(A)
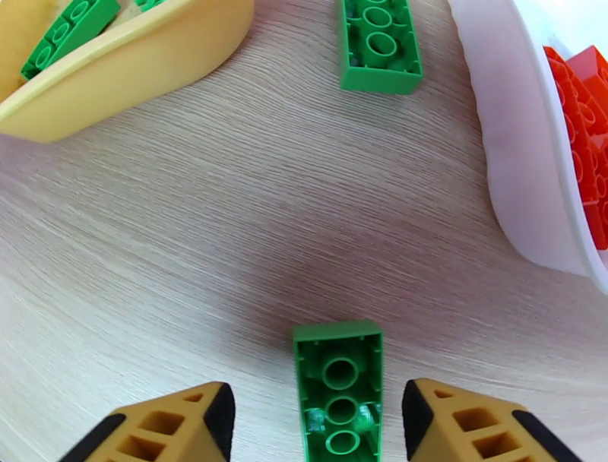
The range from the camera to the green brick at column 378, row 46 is 115mm.
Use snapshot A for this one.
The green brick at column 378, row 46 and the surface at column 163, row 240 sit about 122mm from each other.
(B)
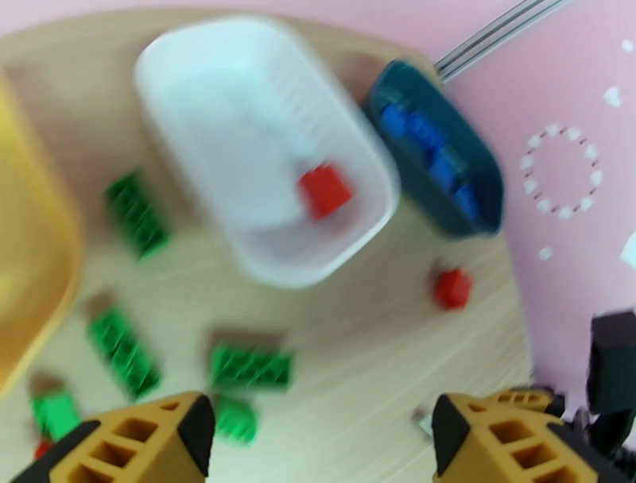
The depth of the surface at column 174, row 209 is 256mm.
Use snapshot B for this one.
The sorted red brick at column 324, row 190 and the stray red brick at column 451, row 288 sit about 188mm from each other.
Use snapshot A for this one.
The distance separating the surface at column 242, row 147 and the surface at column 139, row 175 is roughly 48mm.
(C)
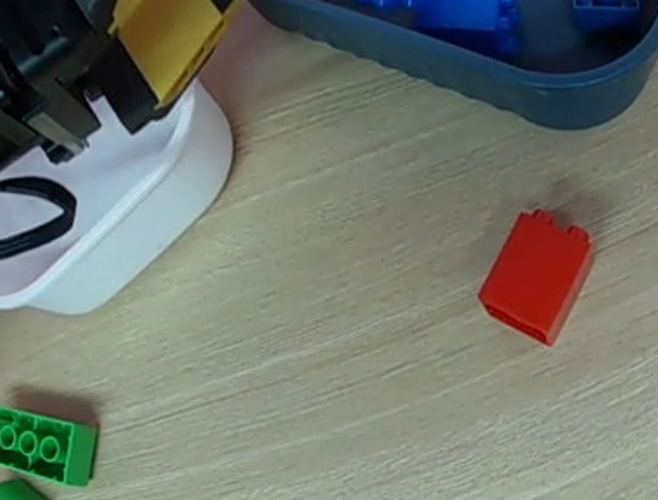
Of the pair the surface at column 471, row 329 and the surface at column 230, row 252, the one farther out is the surface at column 230, row 252.
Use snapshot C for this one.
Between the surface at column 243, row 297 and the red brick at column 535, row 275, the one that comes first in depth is the red brick at column 535, row 275.
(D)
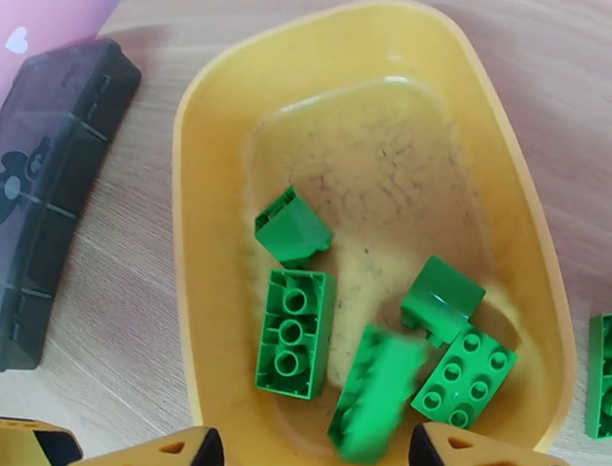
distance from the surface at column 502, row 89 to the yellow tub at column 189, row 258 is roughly 211mm
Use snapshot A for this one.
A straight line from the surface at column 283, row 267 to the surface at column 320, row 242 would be 18mm long.
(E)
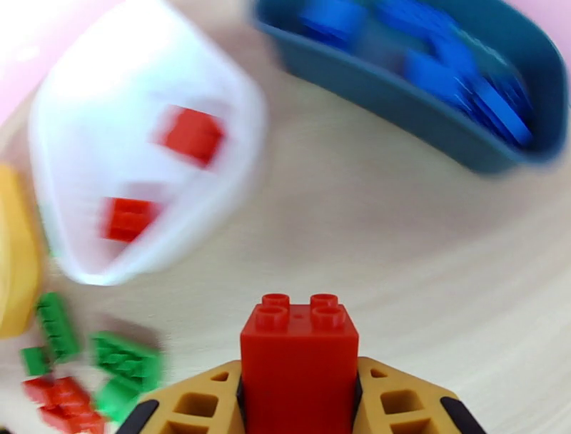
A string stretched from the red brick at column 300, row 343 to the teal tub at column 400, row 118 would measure 164mm.
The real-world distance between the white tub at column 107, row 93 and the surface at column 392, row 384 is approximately 336mm.
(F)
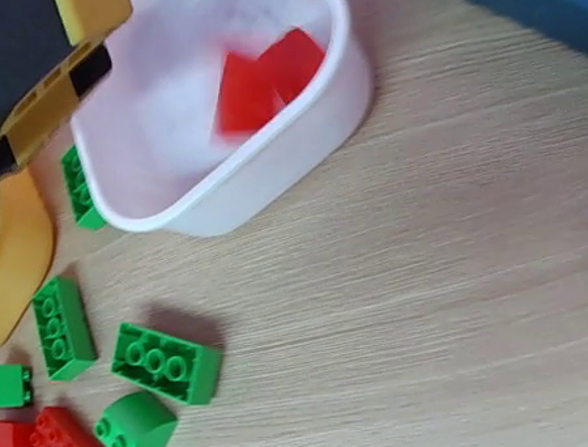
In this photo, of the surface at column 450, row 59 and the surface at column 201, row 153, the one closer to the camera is the surface at column 450, row 59.
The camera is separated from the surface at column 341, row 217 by 278mm.
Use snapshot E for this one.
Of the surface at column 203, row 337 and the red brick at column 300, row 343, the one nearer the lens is the red brick at column 300, row 343.
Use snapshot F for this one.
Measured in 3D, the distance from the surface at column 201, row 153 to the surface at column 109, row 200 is 78mm.
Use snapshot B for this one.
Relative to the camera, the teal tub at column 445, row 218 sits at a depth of 379mm.
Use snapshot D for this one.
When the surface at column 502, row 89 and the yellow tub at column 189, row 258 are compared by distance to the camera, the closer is the yellow tub at column 189, row 258.
